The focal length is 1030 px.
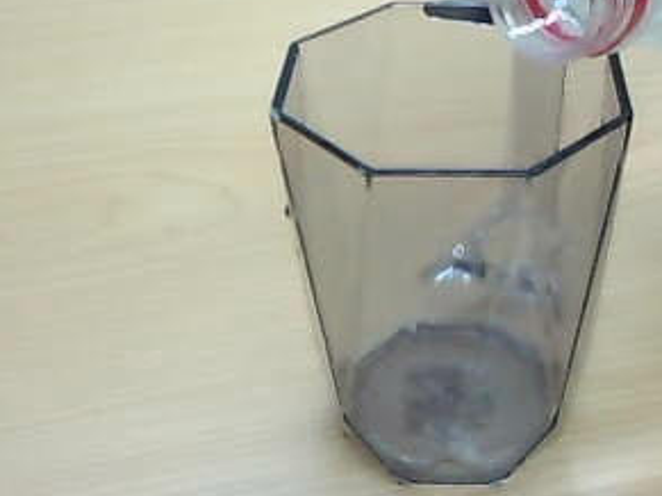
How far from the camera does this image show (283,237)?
0.351 meters

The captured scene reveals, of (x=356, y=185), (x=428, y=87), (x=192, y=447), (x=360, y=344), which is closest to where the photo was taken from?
(x=356, y=185)

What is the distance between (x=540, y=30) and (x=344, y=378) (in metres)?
0.096

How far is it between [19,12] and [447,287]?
0.345m

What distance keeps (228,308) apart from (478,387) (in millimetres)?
107

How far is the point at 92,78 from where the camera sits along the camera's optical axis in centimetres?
44.3

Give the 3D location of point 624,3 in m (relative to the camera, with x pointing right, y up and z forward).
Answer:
(0.060, 0.050, 0.205)

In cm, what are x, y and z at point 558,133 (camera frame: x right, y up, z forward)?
(5.8, 2.9, 25.7)

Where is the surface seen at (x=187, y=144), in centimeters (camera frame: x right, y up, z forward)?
(-5.4, 4.0, 39.9)

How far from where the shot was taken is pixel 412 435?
25.5 cm

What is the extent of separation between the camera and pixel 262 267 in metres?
0.339

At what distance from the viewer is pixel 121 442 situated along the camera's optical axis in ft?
0.944

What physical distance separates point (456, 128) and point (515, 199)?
0.076 m

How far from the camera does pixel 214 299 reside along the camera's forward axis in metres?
0.329

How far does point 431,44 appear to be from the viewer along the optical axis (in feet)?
0.845

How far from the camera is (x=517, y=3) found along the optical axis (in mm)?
216

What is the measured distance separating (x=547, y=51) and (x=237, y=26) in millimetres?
276

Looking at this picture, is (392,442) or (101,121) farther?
(101,121)

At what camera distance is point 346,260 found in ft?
0.731

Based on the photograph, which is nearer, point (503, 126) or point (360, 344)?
point (360, 344)

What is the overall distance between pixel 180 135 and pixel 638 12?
0.758ft

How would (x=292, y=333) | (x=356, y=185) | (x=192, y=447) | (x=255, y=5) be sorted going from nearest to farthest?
(x=356, y=185) → (x=192, y=447) → (x=292, y=333) → (x=255, y=5)

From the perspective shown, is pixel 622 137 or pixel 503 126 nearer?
pixel 622 137
